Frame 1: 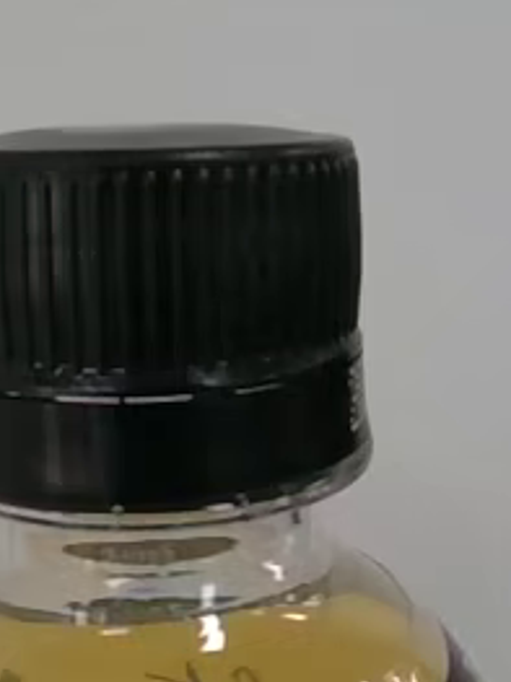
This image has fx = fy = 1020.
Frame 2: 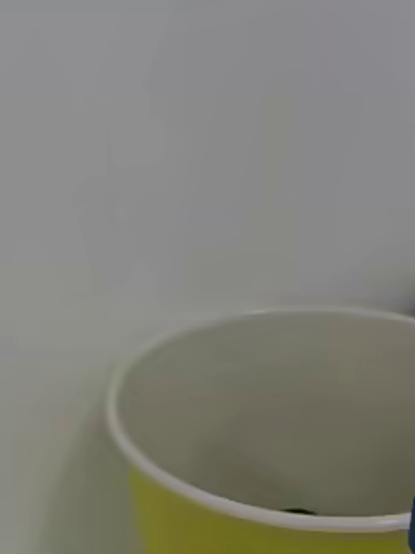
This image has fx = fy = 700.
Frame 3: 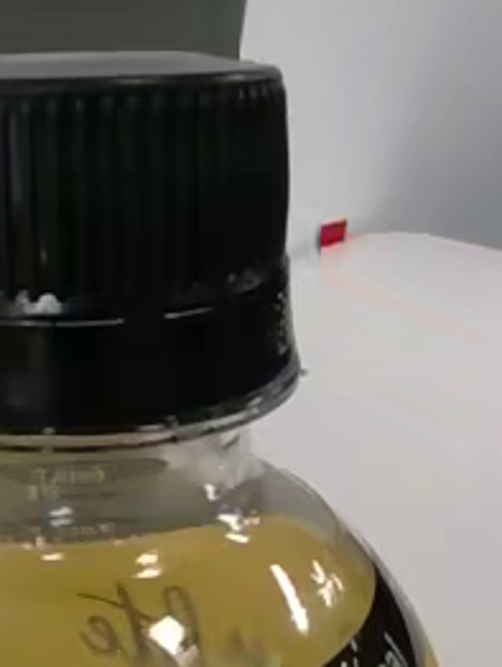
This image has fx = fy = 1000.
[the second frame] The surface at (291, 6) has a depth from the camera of 38.3 centimeters.
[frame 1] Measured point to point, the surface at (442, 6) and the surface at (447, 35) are 0.7 centimeters apart.
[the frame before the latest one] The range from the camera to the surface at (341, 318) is 43.0 centimeters.
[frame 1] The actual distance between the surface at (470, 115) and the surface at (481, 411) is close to 8.0 centimeters.
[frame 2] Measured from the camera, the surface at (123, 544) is 44.6 centimeters away.
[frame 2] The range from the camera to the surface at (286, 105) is 39.4 centimeters.
